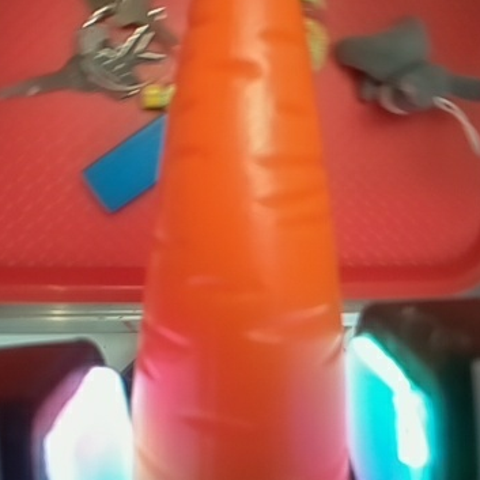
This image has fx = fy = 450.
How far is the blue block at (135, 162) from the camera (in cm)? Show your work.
Real span ≈ 2.9 cm
Edges: (121, 142), (151, 186)
Apparent span = √((151 - 121)² + (186 - 142)²) = 53 px
Distance = focal length · real span / apparent span = 450 · 2.9 / 53 = 24.6 cm
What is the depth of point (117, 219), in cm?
25.7
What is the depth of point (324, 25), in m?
0.252
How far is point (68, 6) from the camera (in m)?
0.238
